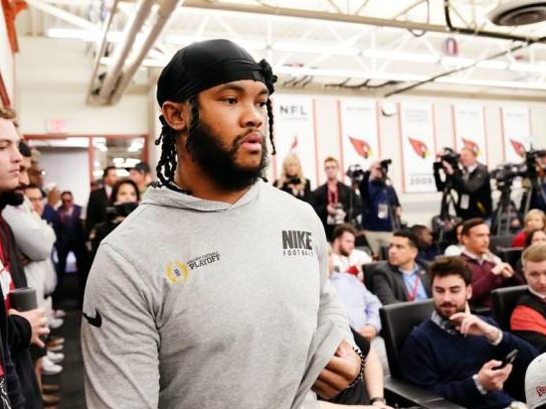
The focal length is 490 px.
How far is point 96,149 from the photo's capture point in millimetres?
8146

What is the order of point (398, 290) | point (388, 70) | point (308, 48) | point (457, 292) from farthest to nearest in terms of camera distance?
point (388, 70), point (308, 48), point (398, 290), point (457, 292)

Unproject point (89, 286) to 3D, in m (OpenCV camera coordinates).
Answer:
(-0.32, 0.14, 0.83)

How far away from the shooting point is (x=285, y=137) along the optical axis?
28.0ft

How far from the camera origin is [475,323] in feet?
7.39

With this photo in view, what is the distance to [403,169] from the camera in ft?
30.8

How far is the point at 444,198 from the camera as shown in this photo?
6406 millimetres

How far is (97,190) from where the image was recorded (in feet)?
15.2

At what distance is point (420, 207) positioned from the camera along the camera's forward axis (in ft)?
31.3

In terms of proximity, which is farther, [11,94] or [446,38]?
[446,38]

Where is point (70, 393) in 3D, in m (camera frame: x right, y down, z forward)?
(-1.31, 1.22, 3.11)

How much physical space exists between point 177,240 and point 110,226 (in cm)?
220

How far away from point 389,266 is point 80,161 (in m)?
7.81

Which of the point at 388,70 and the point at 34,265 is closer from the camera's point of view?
the point at 34,265

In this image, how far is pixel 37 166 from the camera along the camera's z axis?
11.3 ft

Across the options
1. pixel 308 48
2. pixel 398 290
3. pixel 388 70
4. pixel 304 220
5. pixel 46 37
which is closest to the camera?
pixel 304 220

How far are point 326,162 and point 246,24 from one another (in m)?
3.60

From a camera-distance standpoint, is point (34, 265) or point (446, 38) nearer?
point (34, 265)

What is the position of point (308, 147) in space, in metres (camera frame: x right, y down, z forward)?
(0.62, -1.00, 8.67)

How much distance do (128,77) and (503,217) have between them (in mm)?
5405

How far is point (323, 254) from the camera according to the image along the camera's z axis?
1.08 m

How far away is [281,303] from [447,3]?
503cm

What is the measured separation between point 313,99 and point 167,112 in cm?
810
